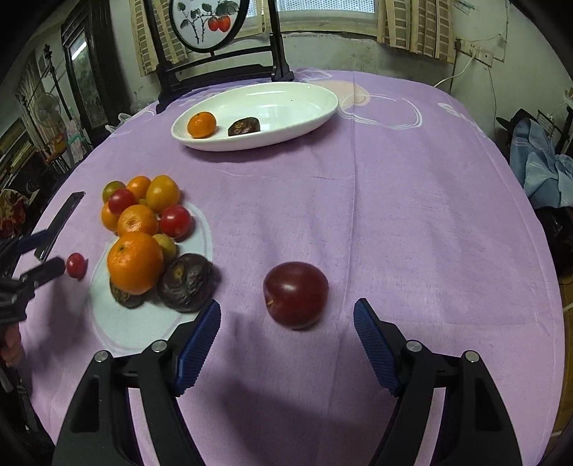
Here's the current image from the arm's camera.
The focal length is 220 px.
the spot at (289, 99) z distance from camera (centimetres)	34
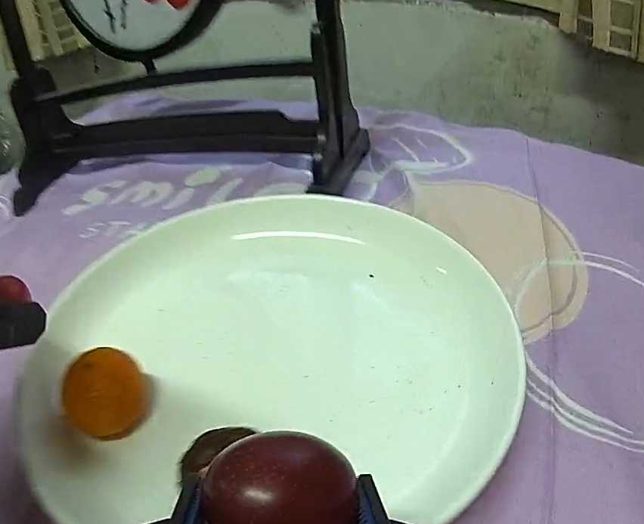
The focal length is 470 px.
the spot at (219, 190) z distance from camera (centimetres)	39
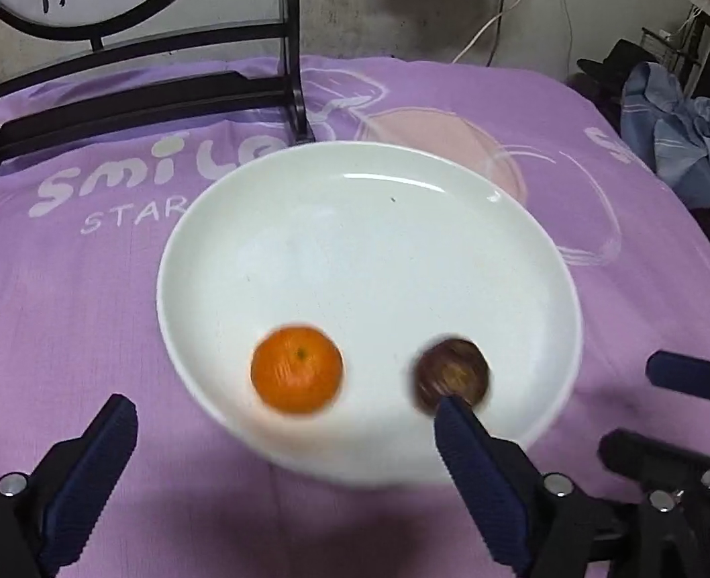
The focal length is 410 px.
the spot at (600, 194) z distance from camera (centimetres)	35
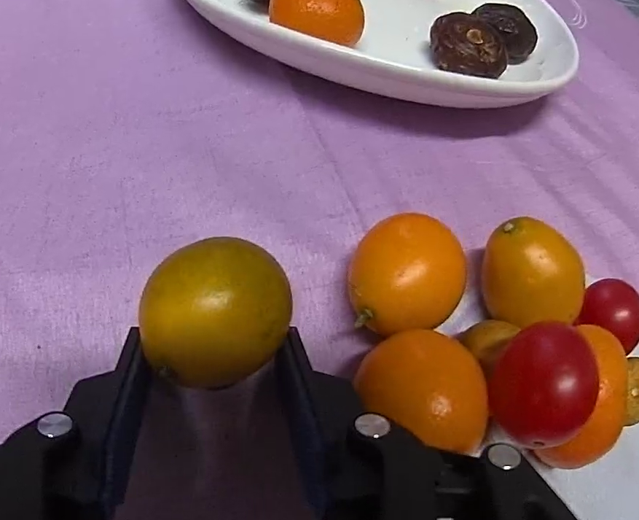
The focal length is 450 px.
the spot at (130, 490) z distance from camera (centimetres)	10
